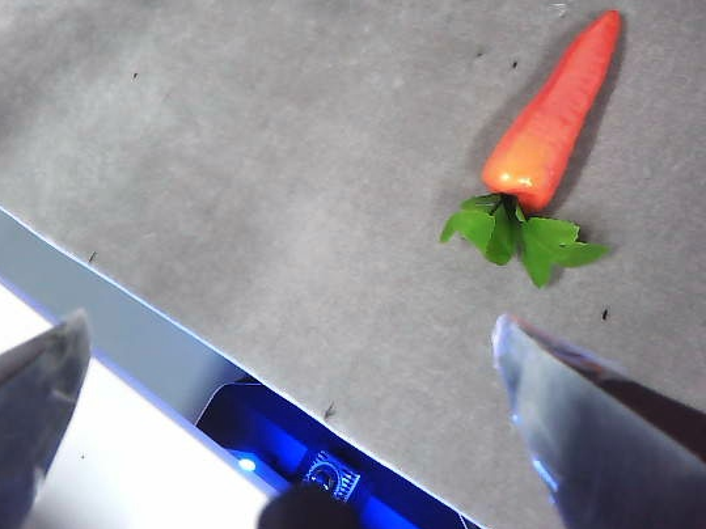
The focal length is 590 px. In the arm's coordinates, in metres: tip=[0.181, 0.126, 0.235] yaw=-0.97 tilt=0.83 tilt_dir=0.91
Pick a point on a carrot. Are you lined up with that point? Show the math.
Carrot: pixel (557, 117)
Spot straight below the gripper: (420, 420)
Error right in the image ~ 0.092 m
Error up in the image ~ 0.157 m
Image right, in the arm's axes = (cos(yaw), sin(yaw)) = (cos(-0.97), sin(-0.97)) = (0.565, -0.825)
Image up, in the arm's axes = (-sin(yaw), cos(yaw)) = (0.825, 0.565)
Move = error right * image right + error up * image up = 0.092 * (0.565, -0.825) + 0.157 * (0.825, 0.565) = (0.182, 0.013) m
Target = tip + move = (0.181, 0.126) + (0.182, 0.013) = (0.363, 0.139) m
Length of the move = sqrt(0.182**2 + 0.013**2) = 0.182 m
Lined up (within 0.02 m)? 0.182 >= 0.02, so no
